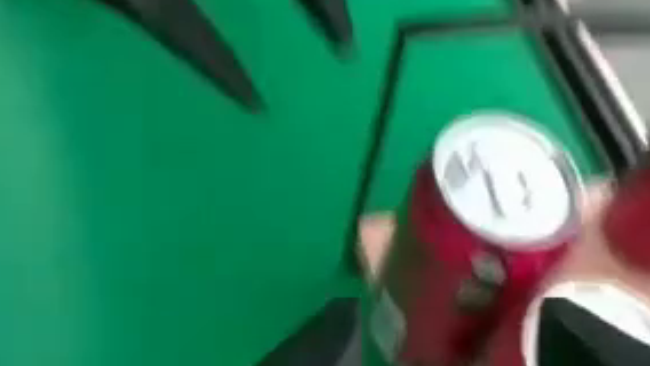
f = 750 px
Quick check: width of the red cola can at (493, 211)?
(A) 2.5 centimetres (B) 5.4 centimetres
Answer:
(B) 5.4 centimetres
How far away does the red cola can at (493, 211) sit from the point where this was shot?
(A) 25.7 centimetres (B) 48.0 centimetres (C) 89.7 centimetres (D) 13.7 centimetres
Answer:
(A) 25.7 centimetres
